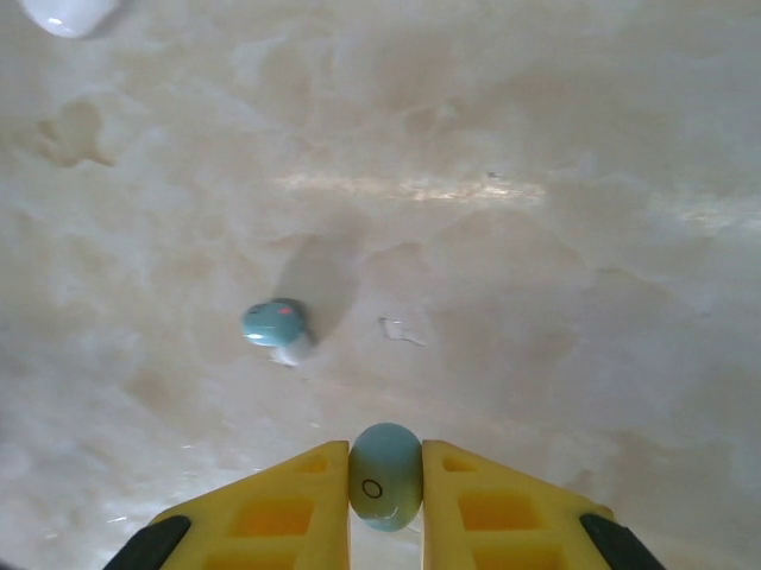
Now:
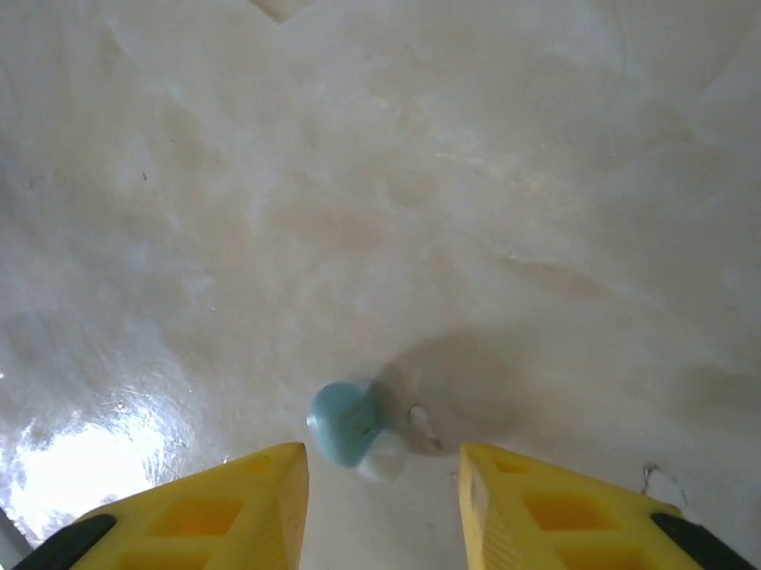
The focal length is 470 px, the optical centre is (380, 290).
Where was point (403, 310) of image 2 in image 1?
[239, 296]
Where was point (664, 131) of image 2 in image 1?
[301, 146]
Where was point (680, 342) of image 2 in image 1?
[360, 245]
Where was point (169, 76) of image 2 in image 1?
[64, 220]
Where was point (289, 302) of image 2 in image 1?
[183, 324]
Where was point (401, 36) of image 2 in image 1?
[172, 148]
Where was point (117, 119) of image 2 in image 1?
[43, 260]
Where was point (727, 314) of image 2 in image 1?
[369, 221]
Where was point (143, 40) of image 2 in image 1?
[41, 206]
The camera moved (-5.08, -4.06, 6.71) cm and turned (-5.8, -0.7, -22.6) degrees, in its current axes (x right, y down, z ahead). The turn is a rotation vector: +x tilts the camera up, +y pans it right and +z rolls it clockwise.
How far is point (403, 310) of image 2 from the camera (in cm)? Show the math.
In image 1: (239, 296)
Lens distortion: small
With the camera's turn undone = (239, 296) rotated by (5.8, 0.7, 22.6) degrees = (262, 196)
Shift in x = 262 - 403 = -141 px
Pixels from centre = 262 - 380 = -118 px
Depth = (focal length · move right - pixels from centre · move ahead) / shift = (470 · (-5.08) - (-118) · 6.71) / (-141) = (-2387.6 - (-791.78)) / (-141) = -1595.82 / (-141) = 11.3 cm
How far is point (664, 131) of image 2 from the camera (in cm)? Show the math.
In image 1: (301, 146)
Lens distortion: small
With the camera's turn undone = (301, 146) rotated by (5.8, 0.7, 22.6) degrees = (377, 74)
Shift in x = 377 - 664 = -287 px
Pixels from centre = 377 - 380 = -3 px
Depth = (focal length · move right - pixels from centre · move ahead) / shift = (470 · (-5.08) - (-3) · 6.71) / (-287) = (-2387.6 - (-20.13)) / (-287) = -2367.47 / (-287) = 8.2 cm
